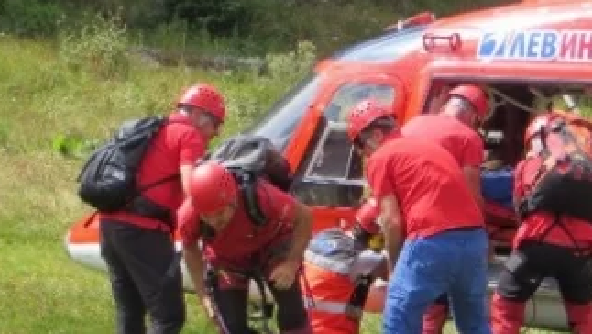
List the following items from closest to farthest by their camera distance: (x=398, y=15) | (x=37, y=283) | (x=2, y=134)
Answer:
(x=37, y=283) < (x=2, y=134) < (x=398, y=15)

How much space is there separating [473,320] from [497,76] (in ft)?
5.53

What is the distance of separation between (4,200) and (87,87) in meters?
12.2

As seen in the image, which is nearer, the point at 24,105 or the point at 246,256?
the point at 246,256

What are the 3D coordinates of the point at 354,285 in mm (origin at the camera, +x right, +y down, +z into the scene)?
(331, 668, 9464)

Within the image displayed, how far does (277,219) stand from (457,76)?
1.91 meters

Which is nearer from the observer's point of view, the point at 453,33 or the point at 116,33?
the point at 453,33

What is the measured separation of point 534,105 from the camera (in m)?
10.6

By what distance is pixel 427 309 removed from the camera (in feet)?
28.4

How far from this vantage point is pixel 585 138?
29.8 feet

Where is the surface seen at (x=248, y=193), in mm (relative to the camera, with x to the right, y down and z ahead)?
(-236, 132, 8324)

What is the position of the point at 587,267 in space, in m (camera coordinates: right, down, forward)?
(1.59, 0.55, 9.07)

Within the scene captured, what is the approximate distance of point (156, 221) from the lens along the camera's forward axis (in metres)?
8.91

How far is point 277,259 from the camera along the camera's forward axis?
849cm

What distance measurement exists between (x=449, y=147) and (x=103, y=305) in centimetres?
419

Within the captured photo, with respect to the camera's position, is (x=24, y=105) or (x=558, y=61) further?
(x=24, y=105)

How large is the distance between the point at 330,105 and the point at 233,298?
2029mm

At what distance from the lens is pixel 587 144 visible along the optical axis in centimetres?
905

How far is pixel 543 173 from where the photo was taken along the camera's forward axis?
29.4 feet

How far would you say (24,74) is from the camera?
29.6m

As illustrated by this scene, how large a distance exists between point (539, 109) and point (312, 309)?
2211 mm

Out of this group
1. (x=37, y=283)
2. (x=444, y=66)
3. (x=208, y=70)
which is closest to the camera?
(x=444, y=66)

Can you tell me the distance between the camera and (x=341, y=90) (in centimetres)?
1027
